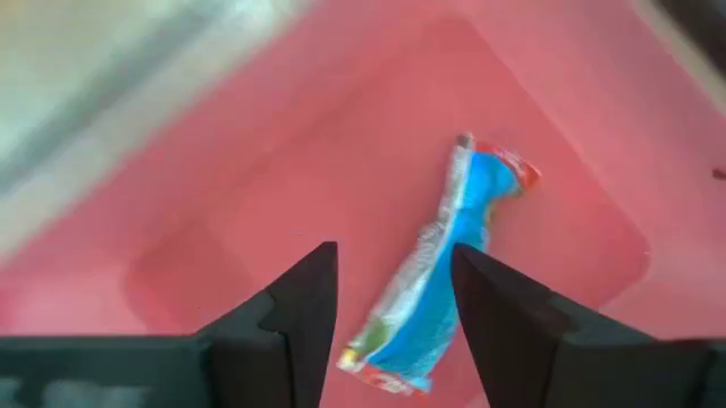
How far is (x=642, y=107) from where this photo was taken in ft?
0.555

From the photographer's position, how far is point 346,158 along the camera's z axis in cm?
17.9

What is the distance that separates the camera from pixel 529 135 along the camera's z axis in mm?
173

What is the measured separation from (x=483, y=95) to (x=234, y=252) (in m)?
0.143

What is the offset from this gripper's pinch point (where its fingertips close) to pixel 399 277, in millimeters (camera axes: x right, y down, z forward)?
(7, 15, 60)

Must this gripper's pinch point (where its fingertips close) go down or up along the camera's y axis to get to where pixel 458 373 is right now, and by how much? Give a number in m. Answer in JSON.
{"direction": "down", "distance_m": 0.064}

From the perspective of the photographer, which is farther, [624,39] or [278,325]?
[624,39]

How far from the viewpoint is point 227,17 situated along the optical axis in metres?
0.179

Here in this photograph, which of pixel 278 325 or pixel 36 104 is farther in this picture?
pixel 36 104

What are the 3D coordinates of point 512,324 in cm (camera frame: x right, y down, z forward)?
(3.0, 2.4, 7.2)

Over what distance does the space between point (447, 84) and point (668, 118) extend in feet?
0.338

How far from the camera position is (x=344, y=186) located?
7.06 inches

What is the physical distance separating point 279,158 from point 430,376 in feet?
0.427

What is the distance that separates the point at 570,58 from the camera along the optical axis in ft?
0.559

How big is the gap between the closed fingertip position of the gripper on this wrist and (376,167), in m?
0.078

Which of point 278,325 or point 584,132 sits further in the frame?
point 584,132

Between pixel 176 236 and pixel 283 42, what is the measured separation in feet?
0.361

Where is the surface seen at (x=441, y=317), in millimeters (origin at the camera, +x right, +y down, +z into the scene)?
(35, 50, 161)

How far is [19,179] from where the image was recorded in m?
0.190

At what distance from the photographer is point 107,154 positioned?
0.186 metres

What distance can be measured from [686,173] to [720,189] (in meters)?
0.017

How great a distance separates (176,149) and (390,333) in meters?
0.137

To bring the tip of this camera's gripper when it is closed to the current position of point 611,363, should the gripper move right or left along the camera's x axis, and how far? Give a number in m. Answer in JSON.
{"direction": "right", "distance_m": 0.022}

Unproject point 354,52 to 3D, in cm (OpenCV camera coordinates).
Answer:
(-0.3, -7.3, 17.6)

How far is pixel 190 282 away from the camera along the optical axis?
0.186 meters
